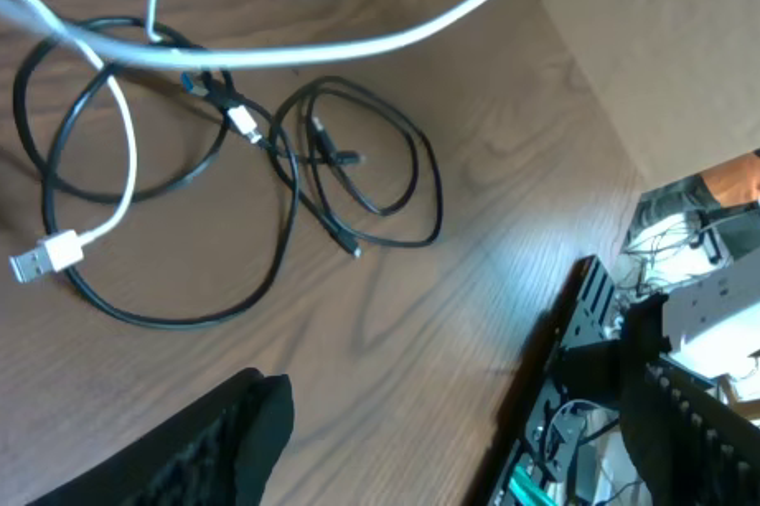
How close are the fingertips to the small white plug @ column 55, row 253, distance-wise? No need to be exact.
25cm
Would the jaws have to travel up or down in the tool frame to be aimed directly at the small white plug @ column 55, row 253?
down
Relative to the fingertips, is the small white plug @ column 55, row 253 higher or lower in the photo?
higher
